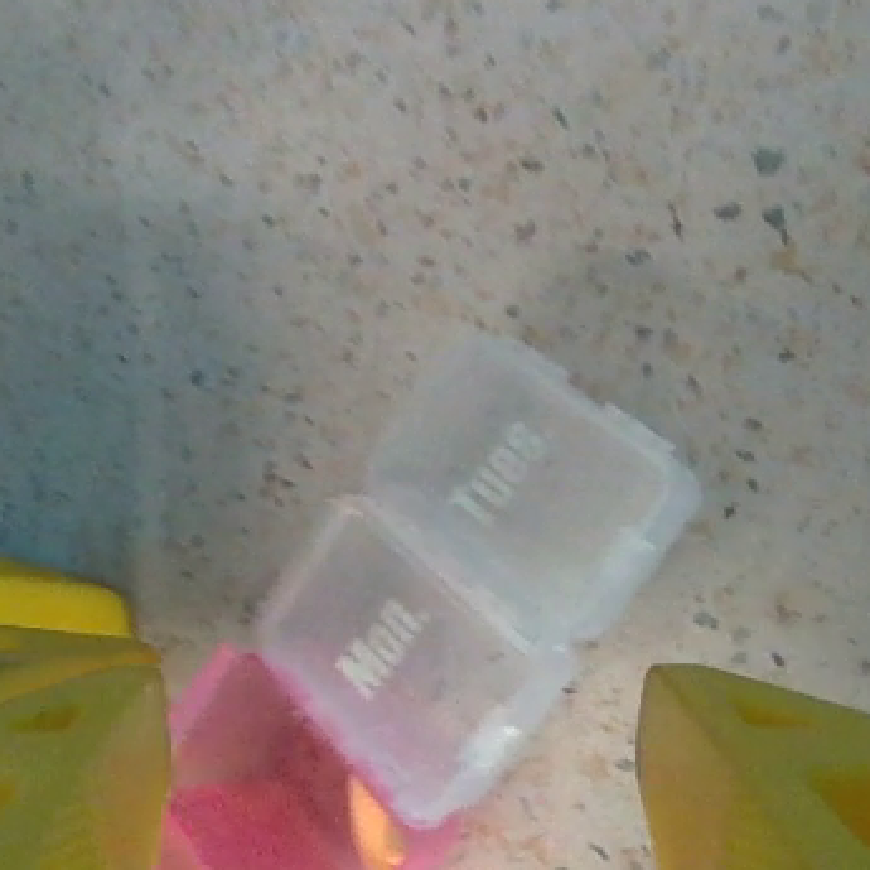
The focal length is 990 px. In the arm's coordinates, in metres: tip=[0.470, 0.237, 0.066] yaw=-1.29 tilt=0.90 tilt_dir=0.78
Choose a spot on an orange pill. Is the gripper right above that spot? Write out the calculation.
Orange pill: at (374, 828)
Where the gripper would land: (562, 699)
Error right in the image ≈ -0.032 m
Error up in the image ≈ -0.019 m
Image right, in the arm's axes = (cos(yaw), sin(yaw)) = (cos(-1.29), sin(-1.29)) = (0.277, -0.961)
Image up, in the arm's axes = (-sin(yaw), cos(yaw)) = (0.961, 0.277)
Move = error right * image right + error up * image up = -0.032 * (0.277, -0.961) + (-0.019) * (0.961, 0.277) = (-0.027, 0.025) m
New position = tip + move = (0.470, 0.237) + (-0.027, 0.025) = (0.443, 0.262) m
Length of the move = sqrt((-0.027)^2 + 0.025^2) = 0.037 m
Lined up (within 0.02 m)? 0.037 >= 0.02, so no
